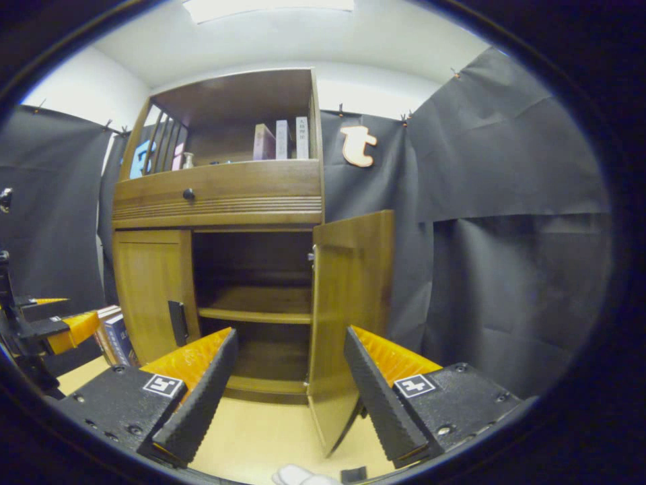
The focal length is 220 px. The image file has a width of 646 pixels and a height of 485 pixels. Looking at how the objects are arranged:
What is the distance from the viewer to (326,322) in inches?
12.38

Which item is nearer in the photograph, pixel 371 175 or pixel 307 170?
pixel 307 170

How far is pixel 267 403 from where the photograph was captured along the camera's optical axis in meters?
0.46

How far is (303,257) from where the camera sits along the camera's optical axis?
765mm

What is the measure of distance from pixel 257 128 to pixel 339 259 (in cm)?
63.0

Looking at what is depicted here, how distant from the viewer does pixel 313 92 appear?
1.461 feet

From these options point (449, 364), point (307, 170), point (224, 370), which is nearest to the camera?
point (224, 370)

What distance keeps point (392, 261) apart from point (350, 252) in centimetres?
7.1

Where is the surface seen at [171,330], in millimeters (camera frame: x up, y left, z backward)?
(-254, 371, -397)

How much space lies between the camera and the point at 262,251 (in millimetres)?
751

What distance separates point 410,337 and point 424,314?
16.0 centimetres

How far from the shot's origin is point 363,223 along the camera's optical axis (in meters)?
0.19

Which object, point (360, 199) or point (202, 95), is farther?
point (360, 199)

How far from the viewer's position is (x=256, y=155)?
24.03 inches

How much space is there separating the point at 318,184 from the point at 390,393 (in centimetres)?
40.2

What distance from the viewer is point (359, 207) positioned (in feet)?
3.25

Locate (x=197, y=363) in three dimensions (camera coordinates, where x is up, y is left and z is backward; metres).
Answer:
(-0.074, 0.064, -0.082)

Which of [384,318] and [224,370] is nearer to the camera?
[224,370]

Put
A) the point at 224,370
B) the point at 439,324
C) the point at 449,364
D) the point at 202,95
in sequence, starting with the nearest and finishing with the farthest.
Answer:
1. the point at 224,370
2. the point at 202,95
3. the point at 449,364
4. the point at 439,324

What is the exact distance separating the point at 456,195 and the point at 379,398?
87.9 centimetres

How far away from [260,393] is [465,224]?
3.090 feet

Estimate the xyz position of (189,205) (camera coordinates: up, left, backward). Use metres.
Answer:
(0.095, 0.283, -0.389)

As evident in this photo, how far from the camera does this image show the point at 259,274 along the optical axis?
750mm
